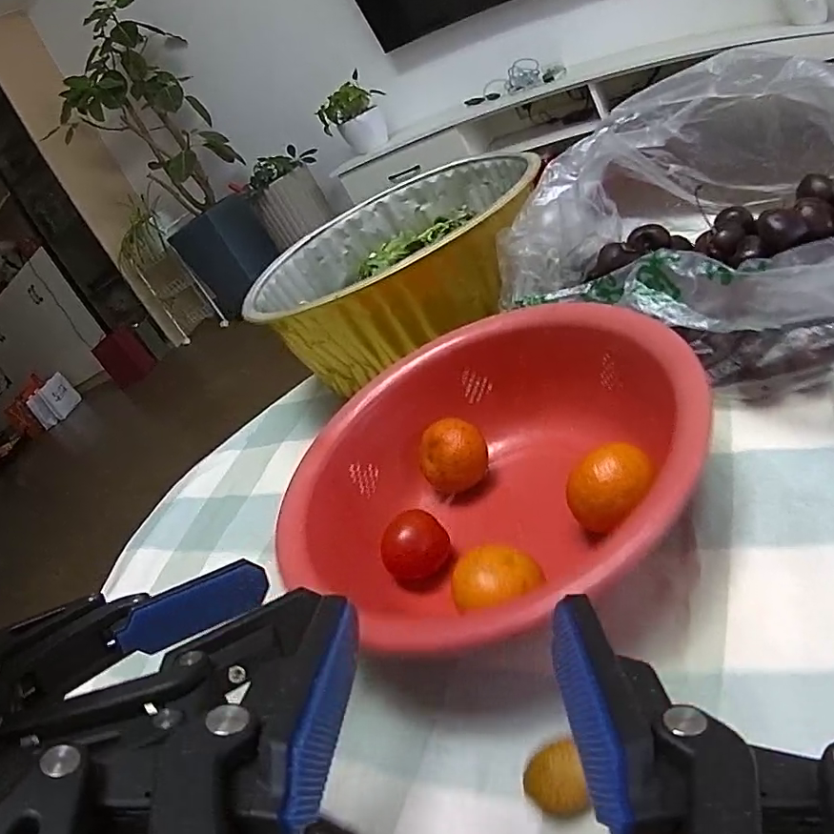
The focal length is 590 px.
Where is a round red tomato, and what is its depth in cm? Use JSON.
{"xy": [416, 547], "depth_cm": 26.2}
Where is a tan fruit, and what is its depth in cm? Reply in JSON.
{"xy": [554, 775], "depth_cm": 16.3}
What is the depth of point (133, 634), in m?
0.172
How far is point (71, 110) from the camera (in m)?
1.771
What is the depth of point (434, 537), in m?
0.266
